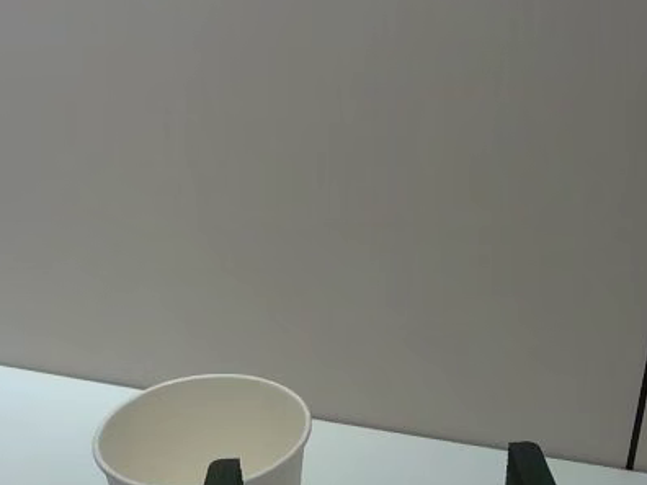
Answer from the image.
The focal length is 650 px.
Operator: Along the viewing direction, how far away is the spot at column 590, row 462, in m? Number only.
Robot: 0.422
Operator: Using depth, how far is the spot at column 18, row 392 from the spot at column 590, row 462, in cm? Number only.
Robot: 43.2
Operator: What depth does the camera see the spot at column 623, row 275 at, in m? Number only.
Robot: 0.382
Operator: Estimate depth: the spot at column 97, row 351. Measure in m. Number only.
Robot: 0.531
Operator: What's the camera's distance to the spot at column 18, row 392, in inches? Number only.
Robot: 20.0
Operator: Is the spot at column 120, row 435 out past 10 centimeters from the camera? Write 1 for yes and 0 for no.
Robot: 1
